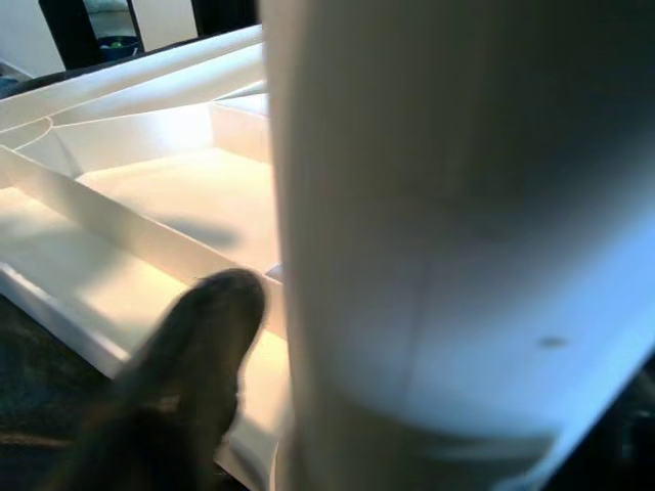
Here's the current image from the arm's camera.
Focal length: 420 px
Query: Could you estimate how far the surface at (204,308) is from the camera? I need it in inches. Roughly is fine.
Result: About 3 in.
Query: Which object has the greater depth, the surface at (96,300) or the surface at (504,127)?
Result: The surface at (96,300) is further away.
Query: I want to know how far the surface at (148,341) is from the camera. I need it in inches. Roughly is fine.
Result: 3 in.
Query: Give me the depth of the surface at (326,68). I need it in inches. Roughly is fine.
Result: Looks like 3 in.
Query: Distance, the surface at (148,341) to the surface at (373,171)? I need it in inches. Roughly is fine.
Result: Approximately 2 in.
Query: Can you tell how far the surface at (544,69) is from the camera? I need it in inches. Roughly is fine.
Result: Roughly 2 in from the viewpoint.
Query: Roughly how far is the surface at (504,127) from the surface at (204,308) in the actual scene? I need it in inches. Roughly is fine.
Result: Just about 2 in.
